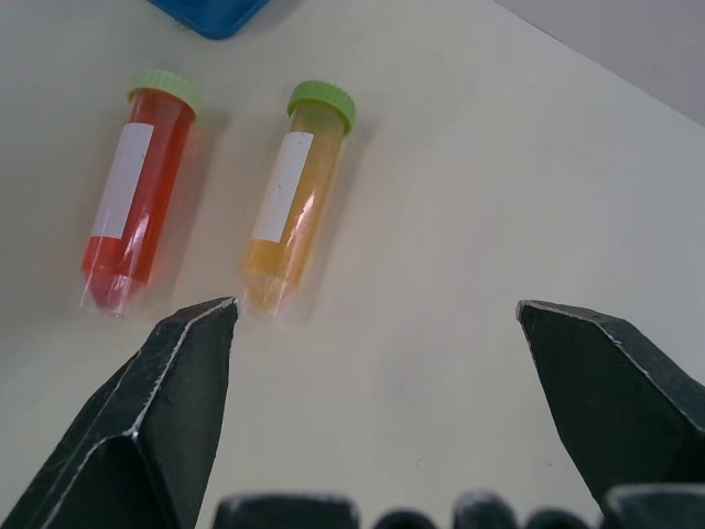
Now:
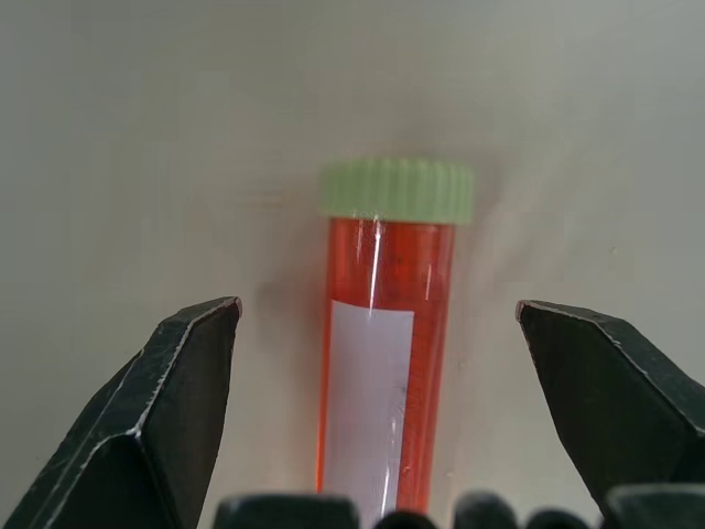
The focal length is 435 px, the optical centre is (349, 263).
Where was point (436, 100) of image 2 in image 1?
[211, 89]
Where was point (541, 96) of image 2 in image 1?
[264, 94]
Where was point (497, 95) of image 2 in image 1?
[241, 91]
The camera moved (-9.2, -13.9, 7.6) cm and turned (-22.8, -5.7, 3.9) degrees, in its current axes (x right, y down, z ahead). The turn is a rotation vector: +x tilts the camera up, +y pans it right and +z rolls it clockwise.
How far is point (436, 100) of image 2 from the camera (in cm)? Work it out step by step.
In image 1: (211, 89)
Lens distortion: small
Without the rotation = (211, 89) rotated by (22.8, 5.7, -3.9) degrees = (204, -142)
Shift in y = -142 − 100 = -242 px
Pixels from centre = -142 − 263 = -405 px
Depth = (focal length × move down − pixels from centre × move ahead) ÷ shift = (435 × (-13.9) − (-405) × 7.6) ÷ (-242) = (-6046.5 − (-3078)) ÷ (-242) = -2968.5 ÷ (-242) = 12.3 cm
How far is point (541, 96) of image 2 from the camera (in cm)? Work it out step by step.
In image 1: (264, 94)
Lens distortion: small
Without the rotation = (264, 94) rotated by (22.8, 5.7, -3.9) degrees = (270, -144)
Shift in x = 270 − 541 = -271 px
Pixels from centre = 270 − 349 = -79 px
Depth = (focal length × move right − pixels from centre × move ahead) ÷ shift = (435 × (-9.2) − (-79) × 7.6) ÷ (-271) = (-4002 − (-600.4)) ÷ (-271) = -3401.6 ÷ (-271) = 12.6 cm
